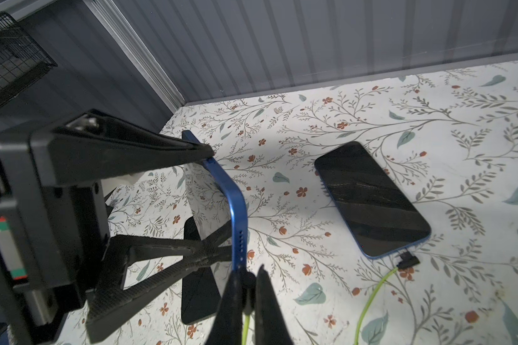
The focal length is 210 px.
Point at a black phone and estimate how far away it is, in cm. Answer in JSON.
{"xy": [387, 224], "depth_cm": 23.2}
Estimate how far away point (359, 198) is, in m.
0.262
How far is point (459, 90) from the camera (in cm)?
30.1
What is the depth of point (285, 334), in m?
0.063
